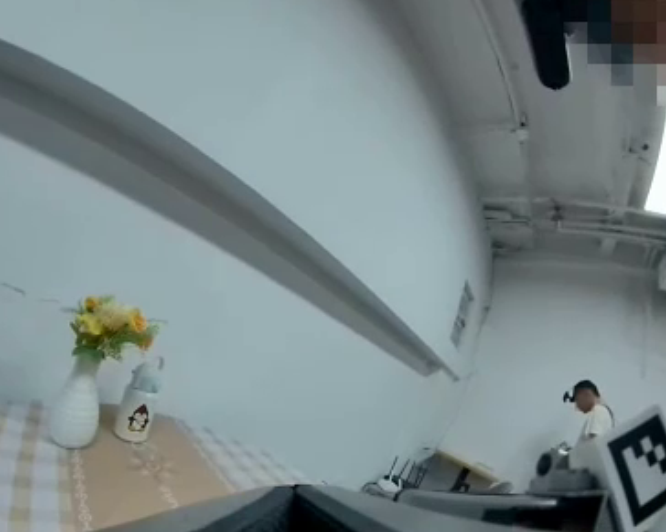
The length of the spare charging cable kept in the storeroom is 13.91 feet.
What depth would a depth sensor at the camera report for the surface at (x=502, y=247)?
Around 294 cm
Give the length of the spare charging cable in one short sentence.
The spare charging cable is 13.91 feet long.
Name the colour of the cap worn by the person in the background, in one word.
Black
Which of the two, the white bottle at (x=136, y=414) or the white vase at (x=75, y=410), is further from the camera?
The white bottle
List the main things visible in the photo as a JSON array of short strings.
["vase", "flowers", "bottle", "tablecloth", "person wearing a cap", "black-and-white square marker", "wall", "ceiling pipes"]
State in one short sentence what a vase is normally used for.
A vase is normally used for holding and displaying flowers.
